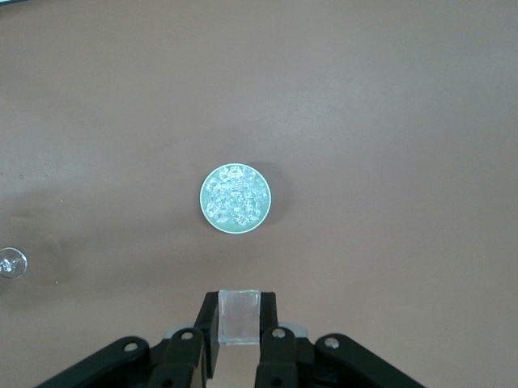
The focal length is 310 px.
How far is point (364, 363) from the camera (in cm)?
9.7
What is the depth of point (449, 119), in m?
0.624
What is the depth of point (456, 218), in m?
0.650
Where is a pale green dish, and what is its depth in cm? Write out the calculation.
Position in the image: (263, 212)
Edge pixels: (199, 198), (271, 198)
Size in pixels = 271 - 199 = 72 px
Physical size ≈ 13.7 cm
Distance = focal length * physical size / size in pixels = 310 * 13.7 / 72 = 59.0 cm
